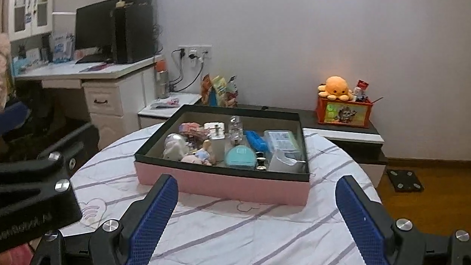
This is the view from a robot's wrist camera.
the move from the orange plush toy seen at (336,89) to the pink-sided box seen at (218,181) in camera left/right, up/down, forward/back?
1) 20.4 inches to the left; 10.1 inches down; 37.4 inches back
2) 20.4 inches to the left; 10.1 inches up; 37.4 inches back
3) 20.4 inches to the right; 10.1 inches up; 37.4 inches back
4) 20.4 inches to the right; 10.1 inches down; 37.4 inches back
1
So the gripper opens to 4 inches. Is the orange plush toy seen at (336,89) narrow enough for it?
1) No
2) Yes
1
